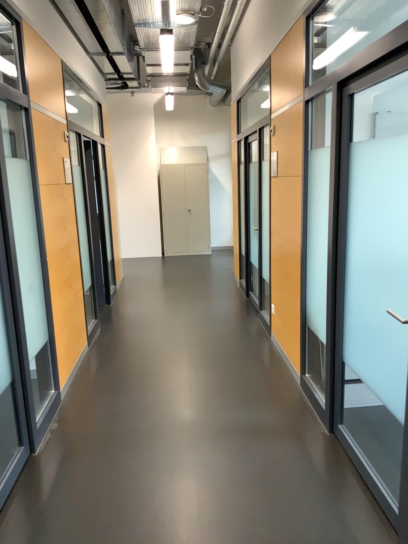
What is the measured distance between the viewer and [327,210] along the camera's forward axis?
2643 millimetres

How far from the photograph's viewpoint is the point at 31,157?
2947mm

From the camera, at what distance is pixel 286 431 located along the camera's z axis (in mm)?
2848

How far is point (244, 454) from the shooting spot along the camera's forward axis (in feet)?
8.61

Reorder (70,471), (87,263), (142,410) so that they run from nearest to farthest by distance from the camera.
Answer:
(70,471) → (142,410) → (87,263)

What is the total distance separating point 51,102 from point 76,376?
2.15 m

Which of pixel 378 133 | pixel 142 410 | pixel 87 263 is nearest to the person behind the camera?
pixel 142 410

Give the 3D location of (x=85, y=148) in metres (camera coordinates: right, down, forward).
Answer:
(-1.23, -1.22, 4.72)

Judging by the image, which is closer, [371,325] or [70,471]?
[371,325]

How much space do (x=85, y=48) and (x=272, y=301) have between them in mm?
3297

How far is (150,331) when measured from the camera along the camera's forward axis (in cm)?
473

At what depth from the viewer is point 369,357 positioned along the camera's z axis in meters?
2.27

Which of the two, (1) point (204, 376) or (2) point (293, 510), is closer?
(2) point (293, 510)

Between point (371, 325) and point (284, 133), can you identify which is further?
point (284, 133)

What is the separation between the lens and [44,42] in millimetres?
3352

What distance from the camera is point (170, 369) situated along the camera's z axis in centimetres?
381

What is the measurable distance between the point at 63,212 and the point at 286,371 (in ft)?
7.17

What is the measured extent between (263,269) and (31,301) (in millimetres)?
2562

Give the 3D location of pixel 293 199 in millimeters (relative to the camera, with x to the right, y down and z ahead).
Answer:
(715, -526, 3584)

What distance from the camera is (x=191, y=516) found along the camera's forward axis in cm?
216

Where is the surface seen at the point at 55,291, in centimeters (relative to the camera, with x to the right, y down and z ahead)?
(-107, 18, 326)

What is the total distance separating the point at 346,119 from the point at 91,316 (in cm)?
325

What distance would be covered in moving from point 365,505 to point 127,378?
2.06m
